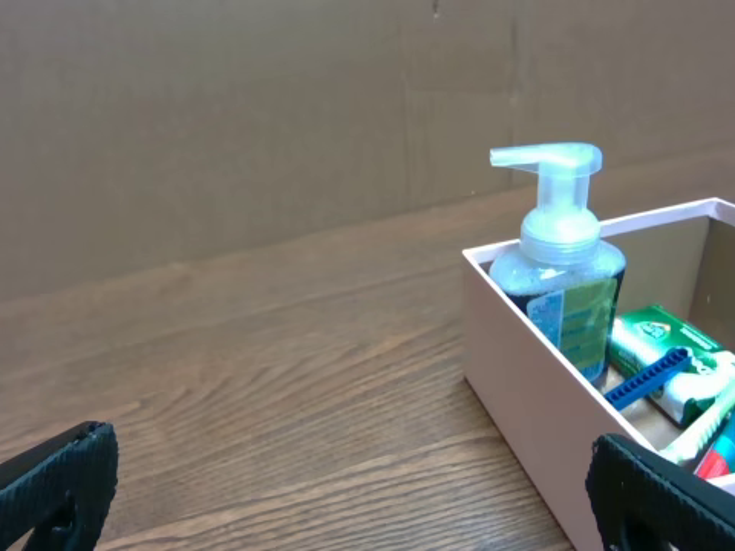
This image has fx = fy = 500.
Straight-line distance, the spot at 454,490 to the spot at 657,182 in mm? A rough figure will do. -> 536 mm
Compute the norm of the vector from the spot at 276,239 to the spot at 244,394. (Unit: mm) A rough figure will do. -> 285 mm
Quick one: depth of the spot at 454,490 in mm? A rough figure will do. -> 285 mm
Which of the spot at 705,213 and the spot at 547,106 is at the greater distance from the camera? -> the spot at 547,106
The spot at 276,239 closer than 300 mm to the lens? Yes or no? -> no
